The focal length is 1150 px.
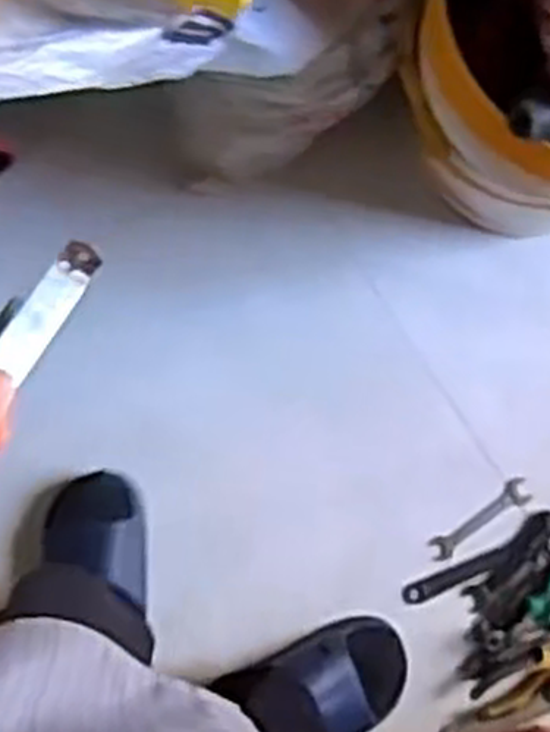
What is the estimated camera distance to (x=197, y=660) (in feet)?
4.678

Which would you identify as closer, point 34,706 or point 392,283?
point 34,706

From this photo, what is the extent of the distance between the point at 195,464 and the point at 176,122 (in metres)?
0.435

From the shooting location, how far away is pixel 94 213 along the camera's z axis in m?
1.470

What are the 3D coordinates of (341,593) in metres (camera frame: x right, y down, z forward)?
(0.079, 0.264, 1.389)

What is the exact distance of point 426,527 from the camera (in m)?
1.366

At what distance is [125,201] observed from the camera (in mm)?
1459

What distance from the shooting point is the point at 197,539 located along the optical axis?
4.819ft

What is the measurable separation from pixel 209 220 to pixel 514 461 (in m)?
0.479

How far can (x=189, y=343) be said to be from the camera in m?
1.493

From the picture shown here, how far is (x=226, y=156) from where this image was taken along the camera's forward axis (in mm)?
1322

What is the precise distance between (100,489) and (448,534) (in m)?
0.402

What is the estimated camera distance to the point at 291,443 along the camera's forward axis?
1.449m

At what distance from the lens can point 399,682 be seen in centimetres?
134.0

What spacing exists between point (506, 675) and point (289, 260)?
55.0 centimetres

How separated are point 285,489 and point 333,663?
9.16 inches

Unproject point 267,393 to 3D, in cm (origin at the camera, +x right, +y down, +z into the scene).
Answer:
(-0.8, 3.3, 146.2)

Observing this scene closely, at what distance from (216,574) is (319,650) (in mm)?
193

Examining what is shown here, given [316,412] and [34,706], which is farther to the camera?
[316,412]

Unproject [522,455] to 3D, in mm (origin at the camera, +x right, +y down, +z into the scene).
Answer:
(290, 103, 1347)
